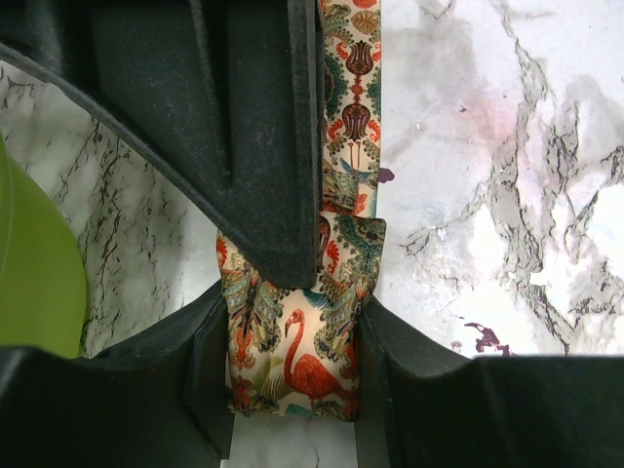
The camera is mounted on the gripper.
camera range to the spot at (491, 244) (centimetres):
15.7
camera range to the spot at (160, 391) (centimetres):
6.4
camera range to the spot at (531, 172) (centimetres):
16.5
camera range to the spot at (271, 337) (centimetres):
10.4
camera range to the spot at (66, 351) (centimetres):
13.8
camera range to the spot at (133, 221) (centimetres):
16.2
point-to-point distance the spot at (66, 351)–the spot at (133, 221) (centimetres):
5.6
